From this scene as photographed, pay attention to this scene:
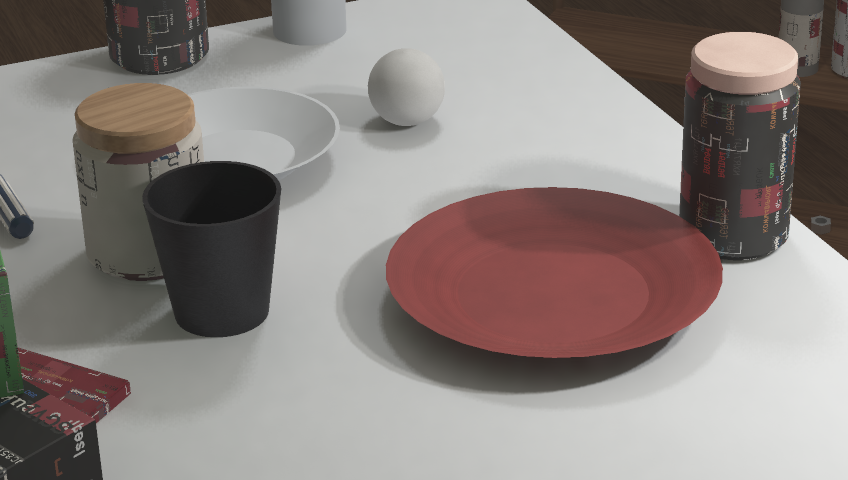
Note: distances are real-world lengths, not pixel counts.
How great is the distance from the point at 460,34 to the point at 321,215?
1.035 ft

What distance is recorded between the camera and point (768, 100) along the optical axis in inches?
48.51

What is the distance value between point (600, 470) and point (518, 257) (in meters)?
0.231

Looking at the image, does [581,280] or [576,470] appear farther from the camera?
[581,280]

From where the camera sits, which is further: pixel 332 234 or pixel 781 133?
pixel 332 234

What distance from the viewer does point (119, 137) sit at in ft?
4.041

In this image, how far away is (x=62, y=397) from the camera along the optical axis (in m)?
1.154

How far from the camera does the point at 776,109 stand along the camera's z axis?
4.055 ft

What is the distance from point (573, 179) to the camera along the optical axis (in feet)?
4.572

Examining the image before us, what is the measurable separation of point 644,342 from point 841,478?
0.145 meters

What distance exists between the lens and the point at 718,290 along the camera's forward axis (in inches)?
47.87

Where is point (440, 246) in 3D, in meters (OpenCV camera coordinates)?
(0.011, 0.004, 1.289)

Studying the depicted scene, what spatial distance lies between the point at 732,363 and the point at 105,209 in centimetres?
40.1

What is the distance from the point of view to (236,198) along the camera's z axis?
1248 mm

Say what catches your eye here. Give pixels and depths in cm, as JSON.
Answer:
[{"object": "ball", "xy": [406, 87], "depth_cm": 143.6}, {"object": "plate", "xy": [554, 272], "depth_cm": 127.5}]

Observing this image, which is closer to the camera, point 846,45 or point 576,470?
point 576,470

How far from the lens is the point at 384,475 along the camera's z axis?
1.097 metres

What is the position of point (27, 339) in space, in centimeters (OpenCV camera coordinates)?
(-24.4, 6.1, 122.7)
